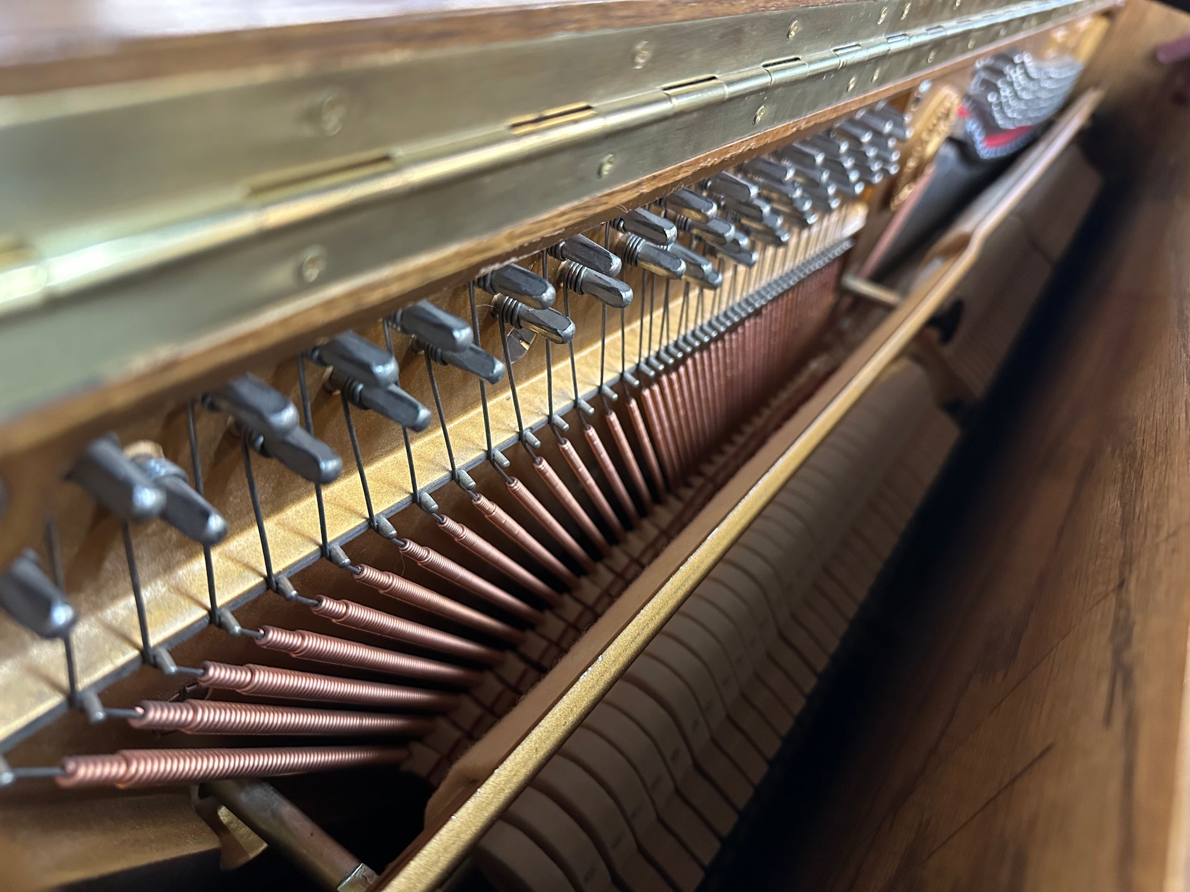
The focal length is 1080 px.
1. Please tell me whether the point at (511, 206) or the point at (230, 305) is farther from the camera.
the point at (511, 206)
2. Which of these is closer to the viewer: the point at (494, 765) or the tuning pin at pixel (383, 401)?
the tuning pin at pixel (383, 401)
3. Let me know the depth of the point at (333, 180).
8.0 inches
4. Q: distance between the tuning pin at pixel (383, 401) and the point at (230, 305)?
2.5 inches
